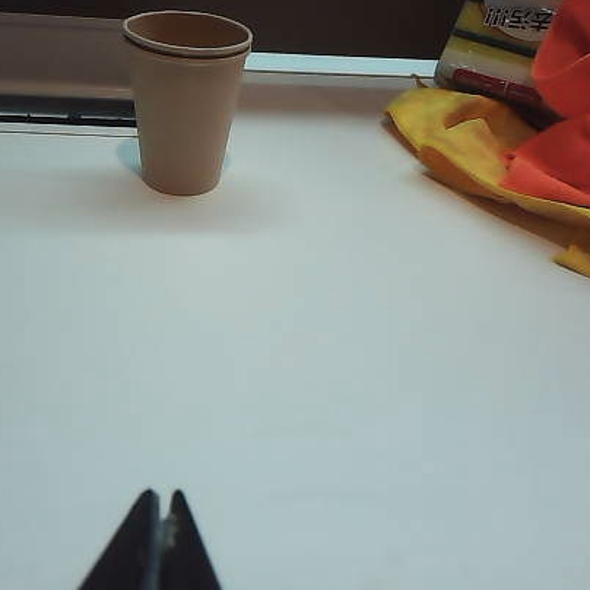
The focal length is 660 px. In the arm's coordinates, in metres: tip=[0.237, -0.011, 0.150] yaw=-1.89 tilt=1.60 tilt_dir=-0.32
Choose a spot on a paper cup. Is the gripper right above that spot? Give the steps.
Paper cup: pixel (184, 104)
Where the gripper would land: below the picture
Error right in the picture ≈ -0.017 m
Error up in the picture ≈ 0.316 m
Picture right, in the arm's axes = (cos(yaw), sin(yaw)) = (cos(-1.89), sin(-1.89)) = (-0.314, -0.949)
Picture up, in the arm's axes = (-sin(yaw), cos(yaw)) = (0.949, -0.314)
Move = error right × picture right + error up × picture up = -0.017 × (-0.314, -0.949) + 0.316 × (0.949, -0.314) = (0.305, -0.083) m
New position = tip + move = (0.237, -0.011) + (0.305, -0.083) = (0.542, -0.094) m
Length of the move = √(0.305² + (-0.083)²) = 0.316 m
Lined up (within 0.02 m)? 0.316 ≥ 0.02, so no
